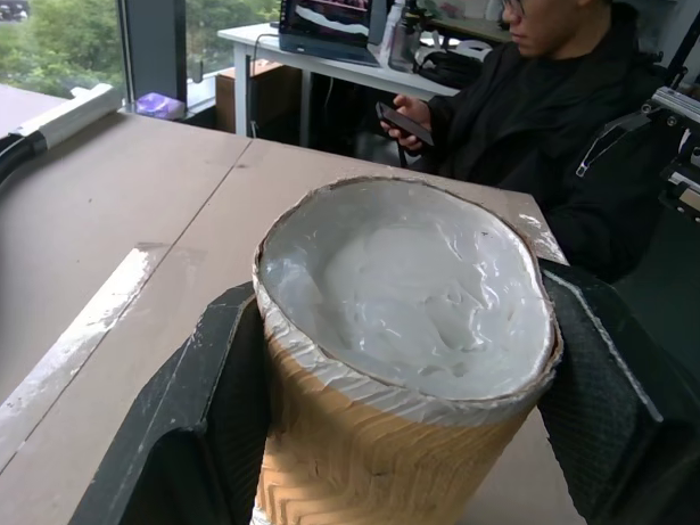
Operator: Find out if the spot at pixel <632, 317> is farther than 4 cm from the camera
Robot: Yes.
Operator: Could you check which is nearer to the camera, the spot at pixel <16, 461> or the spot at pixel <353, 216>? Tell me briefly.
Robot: The nearer one is the spot at pixel <353, 216>.
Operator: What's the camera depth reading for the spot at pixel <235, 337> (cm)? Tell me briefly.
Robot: Estimated at 7.1 cm.
